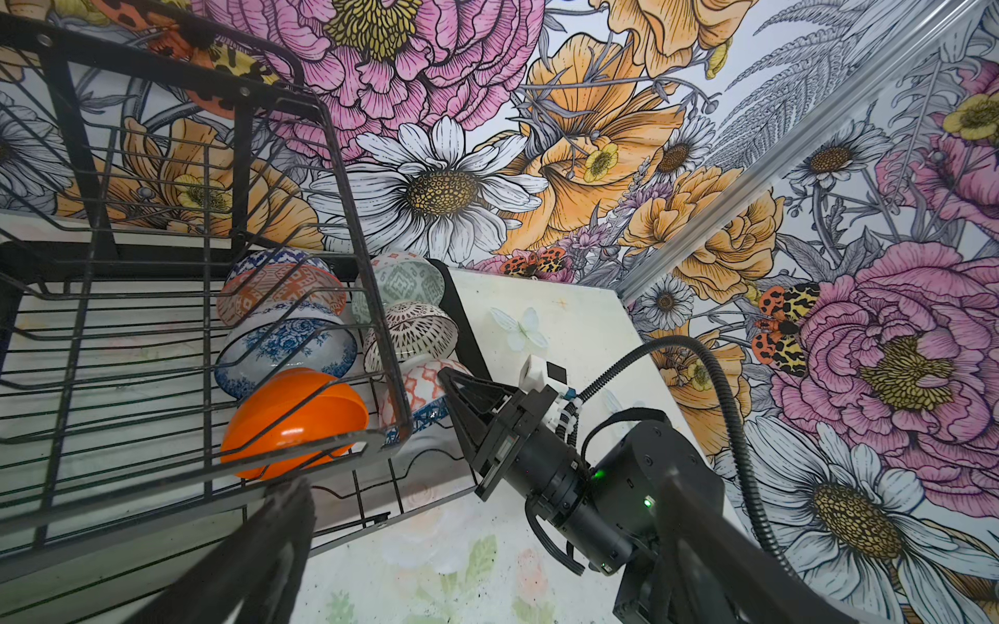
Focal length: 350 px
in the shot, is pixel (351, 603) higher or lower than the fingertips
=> Pixel (351, 603) is lower in the shot.
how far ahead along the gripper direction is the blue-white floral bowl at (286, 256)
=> About 25.5 centimetres, forward only.
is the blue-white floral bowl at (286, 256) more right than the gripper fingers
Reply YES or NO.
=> NO.
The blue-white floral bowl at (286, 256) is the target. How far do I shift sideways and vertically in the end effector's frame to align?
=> Move the gripper 19.3 centimetres left and 2.7 centimetres down.
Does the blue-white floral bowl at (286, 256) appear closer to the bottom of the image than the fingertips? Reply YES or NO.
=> NO.
